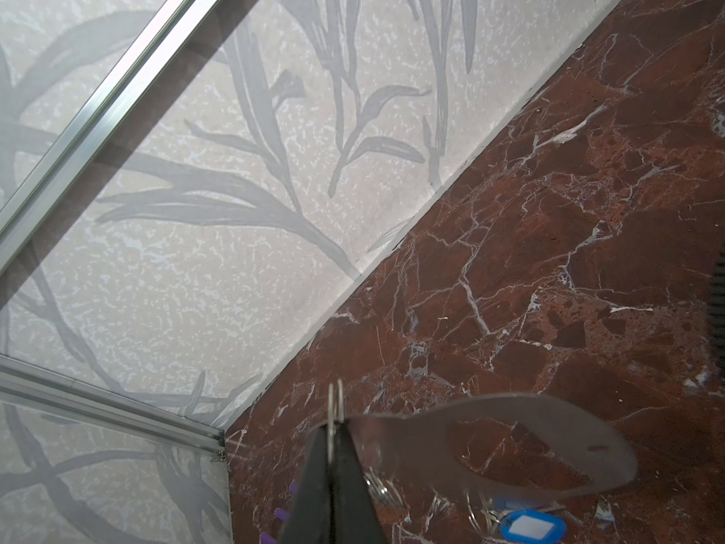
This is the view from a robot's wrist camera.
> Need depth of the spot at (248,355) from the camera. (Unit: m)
0.522
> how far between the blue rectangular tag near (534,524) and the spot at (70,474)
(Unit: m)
0.516
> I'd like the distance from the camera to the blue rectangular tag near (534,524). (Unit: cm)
25.2
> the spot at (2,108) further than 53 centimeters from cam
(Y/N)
N.
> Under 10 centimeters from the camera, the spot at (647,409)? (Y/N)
N.
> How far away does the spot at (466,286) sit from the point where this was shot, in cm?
39.7
